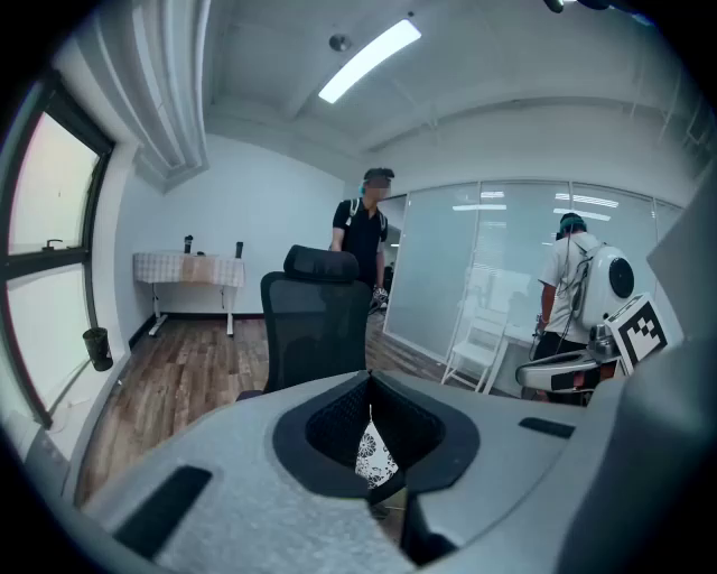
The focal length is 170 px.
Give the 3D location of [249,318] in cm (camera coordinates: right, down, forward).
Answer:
(-162.4, 45.7, 215.2)

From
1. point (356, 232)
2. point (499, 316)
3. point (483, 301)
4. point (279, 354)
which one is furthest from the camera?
point (483, 301)

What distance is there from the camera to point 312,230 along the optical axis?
2.433m

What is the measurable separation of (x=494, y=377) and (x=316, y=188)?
3.146 metres

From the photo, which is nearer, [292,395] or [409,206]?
[292,395]

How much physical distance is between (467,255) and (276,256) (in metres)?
2.481

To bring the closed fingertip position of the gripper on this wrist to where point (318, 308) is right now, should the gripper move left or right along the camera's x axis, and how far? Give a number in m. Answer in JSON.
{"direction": "left", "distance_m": 0.201}

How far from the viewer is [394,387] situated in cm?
8.3

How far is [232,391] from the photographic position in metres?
0.939

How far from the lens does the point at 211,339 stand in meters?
1.459

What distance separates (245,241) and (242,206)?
45.7cm

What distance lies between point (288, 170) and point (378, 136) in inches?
68.41

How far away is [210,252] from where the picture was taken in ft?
5.427

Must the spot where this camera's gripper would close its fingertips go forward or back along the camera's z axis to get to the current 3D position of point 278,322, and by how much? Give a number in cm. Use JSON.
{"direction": "forward", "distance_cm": 52.5}

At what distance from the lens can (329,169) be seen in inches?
96.82

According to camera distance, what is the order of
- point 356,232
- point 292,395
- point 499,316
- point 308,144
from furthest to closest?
1. point 308,144
2. point 499,316
3. point 356,232
4. point 292,395

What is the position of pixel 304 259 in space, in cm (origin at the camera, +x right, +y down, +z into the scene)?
(-26.2, -12.5, 73.5)

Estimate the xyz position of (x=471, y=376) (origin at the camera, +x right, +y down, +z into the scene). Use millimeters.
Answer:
(1255, 1029, 1629)

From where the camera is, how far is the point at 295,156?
206.6 cm

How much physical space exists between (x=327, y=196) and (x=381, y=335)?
7.711 ft

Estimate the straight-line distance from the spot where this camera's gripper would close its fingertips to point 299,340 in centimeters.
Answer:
63.4

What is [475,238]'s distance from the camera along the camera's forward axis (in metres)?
1.729

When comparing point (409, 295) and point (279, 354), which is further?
point (409, 295)

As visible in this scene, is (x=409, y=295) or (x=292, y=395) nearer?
(x=292, y=395)

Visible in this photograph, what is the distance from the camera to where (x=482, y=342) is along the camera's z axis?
5.093ft

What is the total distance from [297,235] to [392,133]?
7.859 feet

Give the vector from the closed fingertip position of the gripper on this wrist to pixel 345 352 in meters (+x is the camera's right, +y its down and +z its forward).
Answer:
(-0.084, 0.245, 0.631)
